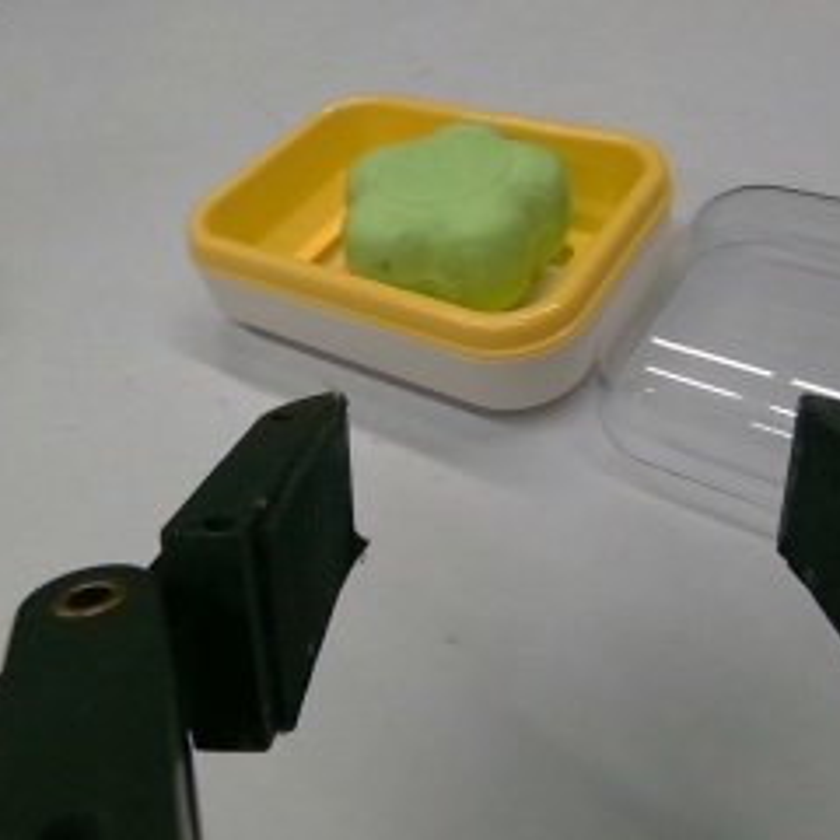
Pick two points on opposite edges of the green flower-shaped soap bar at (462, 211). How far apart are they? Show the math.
Actual size ≈ 6.4 cm
Edges: (349, 177), (566, 244)
Size in pixels = sqrt((566 - 349)^2 + (244 - 177)^2) = 227 px
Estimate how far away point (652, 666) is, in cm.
15.7
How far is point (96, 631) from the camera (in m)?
0.062
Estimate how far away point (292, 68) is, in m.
0.371
